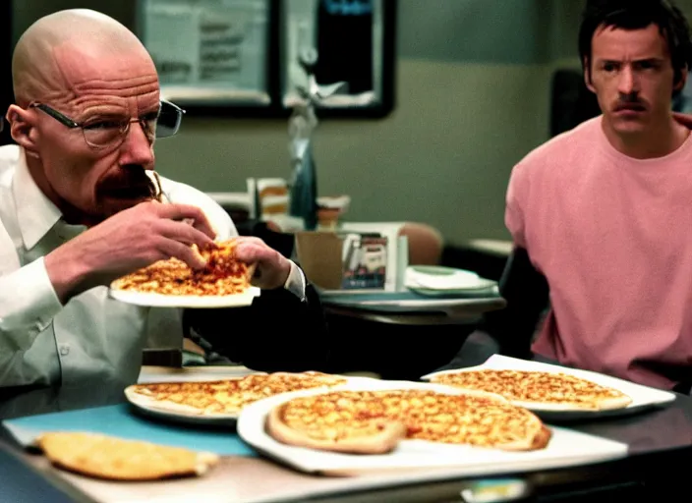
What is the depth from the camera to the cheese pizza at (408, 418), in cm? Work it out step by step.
Opposite edges: (266, 425), (538, 418)
Physical size parallel to the image plane ≈ 30.1 cm
Apparent size = √((538 − 266)² + (425 − 418)²) = 272 px
Focal length ≈ 1550 px
Distance from the camera = focal length × physical size ÷ apparent size = 1550 × 30.1 ÷ 272 = 171.5 cm
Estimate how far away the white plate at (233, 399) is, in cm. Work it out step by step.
Opposite edges: (127, 401), (347, 382)
Physical size parallel to the image plane ≈ 25.0 cm
Apparent size = √((347 − 127)² + (401 − 382)²) = 221 px
Distance from the camera = focal length × physical size ÷ apparent size = 1550 × 25.0 ÷ 221 = 175.3 cm
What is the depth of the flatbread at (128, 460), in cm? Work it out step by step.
Opposite edges: (36, 444), (206, 472)
Physical size parallel to the image plane ≈ 17.7 cm
Apparent size = √((206 − 36)² + (472 − 444)²) = 172 px
Distance from the camera = focal length × physical size ÷ apparent size = 1550 × 17.7 ÷ 172 = 159.5 cm
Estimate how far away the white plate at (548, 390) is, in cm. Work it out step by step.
Opposite edges: (422, 377), (674, 399)
Physical size parallel to the image plane ≈ 31.6 cm
Apparent size = √((674 − 422)² + (399 − 377)²) = 253 px
Distance from the camera = focal length × physical size ÷ apparent size = 1550 × 31.6 ÷ 253 = 193.6 cm
